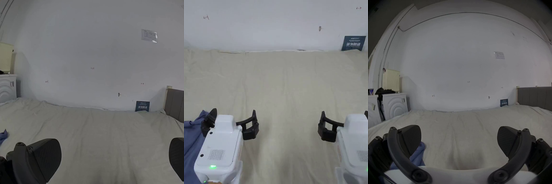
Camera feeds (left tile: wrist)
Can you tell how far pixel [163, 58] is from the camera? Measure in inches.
It's 37.2 in away.
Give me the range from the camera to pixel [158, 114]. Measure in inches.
I'd say 34.1 in.
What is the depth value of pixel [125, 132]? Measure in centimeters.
I'd estimate 56.8 cm.
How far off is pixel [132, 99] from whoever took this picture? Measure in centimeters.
Estimated at 109.0 cm.
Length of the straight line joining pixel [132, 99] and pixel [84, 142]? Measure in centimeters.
I get 83.0 cm.
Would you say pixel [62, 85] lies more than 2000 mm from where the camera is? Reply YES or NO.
NO
